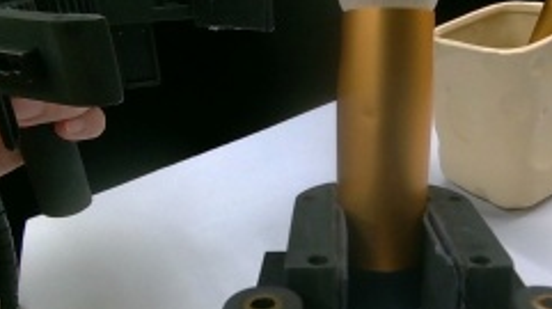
How wide does the gold ferrule @ [385, 33] measure?
1.4 centimeters
I want the one farther from the camera, the cream ceramic cup @ [514, 106] or the gold ferrule @ [385, 33].
The cream ceramic cup is deeper.
Report the longest visible dimension of the gold ferrule @ [385, 33].
3.9 centimeters end to end.
